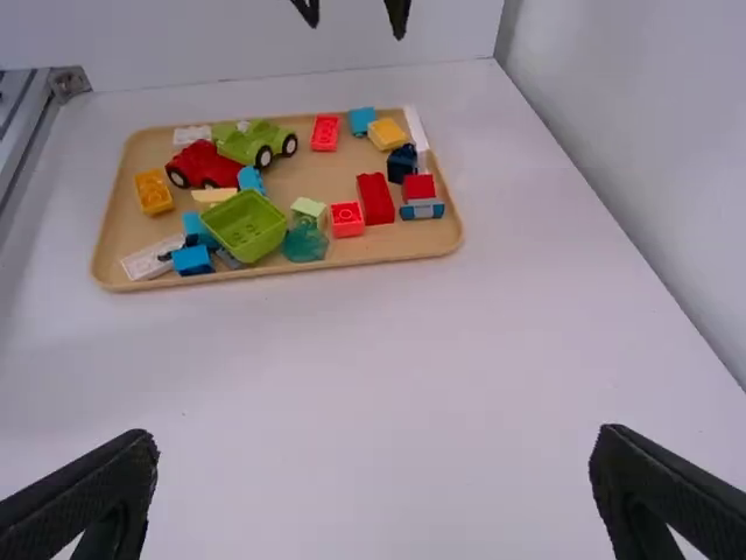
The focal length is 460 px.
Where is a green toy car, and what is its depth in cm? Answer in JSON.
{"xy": [246, 144], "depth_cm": 52.9}
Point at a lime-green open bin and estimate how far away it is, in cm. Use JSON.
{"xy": [244, 224], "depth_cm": 47.0}
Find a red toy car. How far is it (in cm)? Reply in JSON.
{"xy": [206, 166], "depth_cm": 51.4}
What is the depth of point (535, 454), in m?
0.355
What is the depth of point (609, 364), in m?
0.406
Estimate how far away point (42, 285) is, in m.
0.445
